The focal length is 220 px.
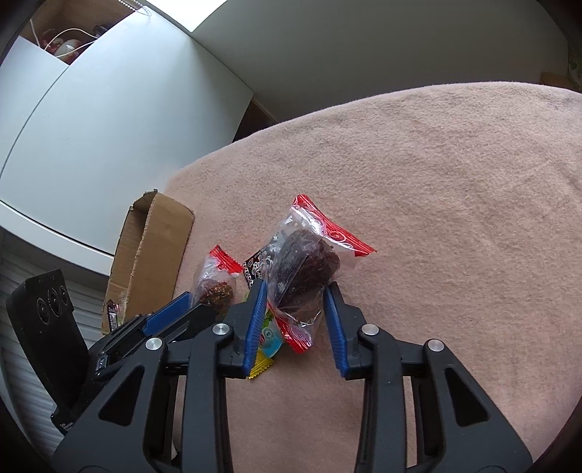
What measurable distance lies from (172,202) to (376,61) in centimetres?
58.5

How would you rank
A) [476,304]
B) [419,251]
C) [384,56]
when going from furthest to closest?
[384,56] > [419,251] > [476,304]

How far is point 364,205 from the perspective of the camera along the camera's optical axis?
141mm

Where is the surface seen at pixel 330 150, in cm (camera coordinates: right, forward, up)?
(3.1, 17.5, 6.5)

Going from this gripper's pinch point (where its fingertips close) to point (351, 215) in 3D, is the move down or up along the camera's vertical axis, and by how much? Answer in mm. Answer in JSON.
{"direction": "up", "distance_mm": 46}

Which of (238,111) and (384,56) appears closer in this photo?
(384,56)

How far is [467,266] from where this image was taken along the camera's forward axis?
0.298 feet

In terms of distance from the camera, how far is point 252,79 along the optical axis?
57.9 centimetres

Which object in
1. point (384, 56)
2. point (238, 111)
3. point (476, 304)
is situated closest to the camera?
point (476, 304)

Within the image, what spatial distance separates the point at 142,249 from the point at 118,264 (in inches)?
6.68

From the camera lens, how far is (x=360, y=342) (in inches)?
2.90

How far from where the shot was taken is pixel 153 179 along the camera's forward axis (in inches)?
15.94

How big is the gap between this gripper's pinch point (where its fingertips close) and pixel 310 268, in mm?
25

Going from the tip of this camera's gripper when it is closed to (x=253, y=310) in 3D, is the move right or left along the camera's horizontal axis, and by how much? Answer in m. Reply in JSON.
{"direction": "left", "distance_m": 0.018}

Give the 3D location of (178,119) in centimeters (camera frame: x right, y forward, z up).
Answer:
(-27.2, 44.2, 26.5)

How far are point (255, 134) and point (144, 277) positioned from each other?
0.212 m

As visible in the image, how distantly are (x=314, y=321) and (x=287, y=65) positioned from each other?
653mm

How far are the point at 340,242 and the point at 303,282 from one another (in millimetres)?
28

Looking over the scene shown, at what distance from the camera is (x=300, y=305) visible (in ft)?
0.390

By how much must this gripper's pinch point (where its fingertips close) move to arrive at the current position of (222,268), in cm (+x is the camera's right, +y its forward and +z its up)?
(-5.3, 3.1, 0.8)

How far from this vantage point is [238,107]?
59.1cm

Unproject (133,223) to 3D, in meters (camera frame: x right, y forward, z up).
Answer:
(-0.280, 0.325, 0.011)

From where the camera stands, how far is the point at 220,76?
52.6 cm

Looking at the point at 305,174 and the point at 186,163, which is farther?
the point at 186,163

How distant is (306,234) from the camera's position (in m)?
0.113

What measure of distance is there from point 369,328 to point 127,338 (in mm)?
177
